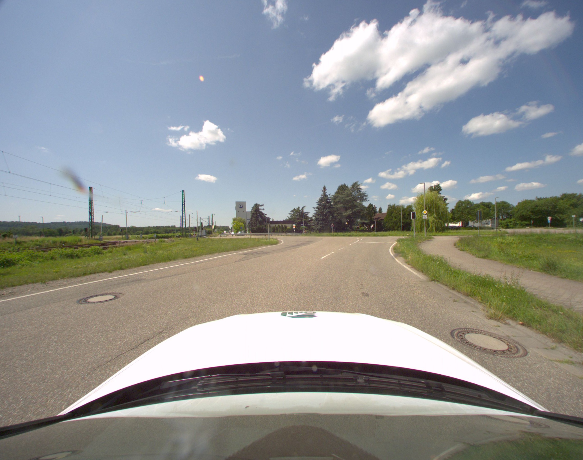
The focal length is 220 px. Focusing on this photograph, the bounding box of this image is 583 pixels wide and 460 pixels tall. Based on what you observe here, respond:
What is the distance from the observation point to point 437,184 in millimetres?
72741

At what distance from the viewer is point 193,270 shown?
25.9 ft

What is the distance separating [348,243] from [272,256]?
33.8ft

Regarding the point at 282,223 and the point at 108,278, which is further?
the point at 282,223

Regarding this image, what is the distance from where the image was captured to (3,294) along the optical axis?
5.28m

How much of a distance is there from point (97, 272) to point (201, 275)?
4460 mm

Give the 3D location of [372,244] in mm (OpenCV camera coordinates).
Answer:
(6778, 1361, 19128)

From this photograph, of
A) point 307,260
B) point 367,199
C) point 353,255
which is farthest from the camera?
point 367,199

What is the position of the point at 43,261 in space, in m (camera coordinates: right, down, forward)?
(-14.91, 1.93, 12.91)

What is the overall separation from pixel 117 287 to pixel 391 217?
237 ft

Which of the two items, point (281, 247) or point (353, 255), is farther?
point (281, 247)

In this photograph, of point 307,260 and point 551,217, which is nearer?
point 307,260

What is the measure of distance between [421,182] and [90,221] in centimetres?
5985

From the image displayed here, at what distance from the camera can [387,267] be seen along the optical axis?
27.7ft

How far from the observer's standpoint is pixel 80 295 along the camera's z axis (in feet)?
16.3

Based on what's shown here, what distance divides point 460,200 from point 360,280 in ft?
279

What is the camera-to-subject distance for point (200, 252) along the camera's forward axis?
14.7m

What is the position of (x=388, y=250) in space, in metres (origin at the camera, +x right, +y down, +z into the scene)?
(6.06, 1.42, 14.20)

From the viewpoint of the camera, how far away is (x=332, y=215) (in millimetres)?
65509

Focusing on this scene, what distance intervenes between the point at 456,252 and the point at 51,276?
18.7m

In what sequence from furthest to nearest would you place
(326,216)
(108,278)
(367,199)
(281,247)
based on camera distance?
(367,199), (326,216), (281,247), (108,278)

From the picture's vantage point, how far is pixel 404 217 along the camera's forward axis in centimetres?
6727

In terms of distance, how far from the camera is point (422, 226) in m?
46.9
